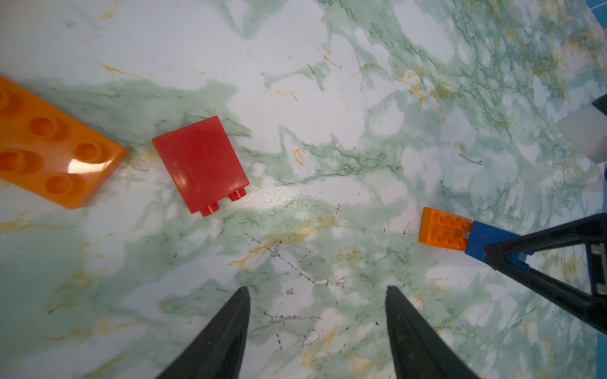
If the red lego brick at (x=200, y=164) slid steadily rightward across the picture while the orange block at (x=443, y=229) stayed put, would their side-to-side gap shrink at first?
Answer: yes
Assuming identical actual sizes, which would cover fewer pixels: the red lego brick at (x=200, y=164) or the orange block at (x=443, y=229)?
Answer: the orange block
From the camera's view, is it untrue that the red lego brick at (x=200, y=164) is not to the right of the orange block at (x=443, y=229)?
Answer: no
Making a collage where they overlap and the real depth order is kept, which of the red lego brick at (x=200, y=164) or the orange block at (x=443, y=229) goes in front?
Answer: the red lego brick
